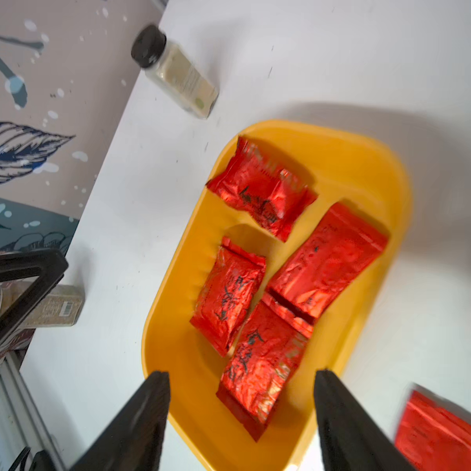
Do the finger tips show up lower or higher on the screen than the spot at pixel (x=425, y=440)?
higher

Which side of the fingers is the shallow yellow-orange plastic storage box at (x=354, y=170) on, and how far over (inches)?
3.6 to the right

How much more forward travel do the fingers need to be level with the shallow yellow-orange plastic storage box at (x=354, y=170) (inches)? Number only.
5.9

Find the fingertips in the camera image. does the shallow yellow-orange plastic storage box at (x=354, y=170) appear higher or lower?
higher

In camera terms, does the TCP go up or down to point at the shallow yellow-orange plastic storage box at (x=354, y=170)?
up

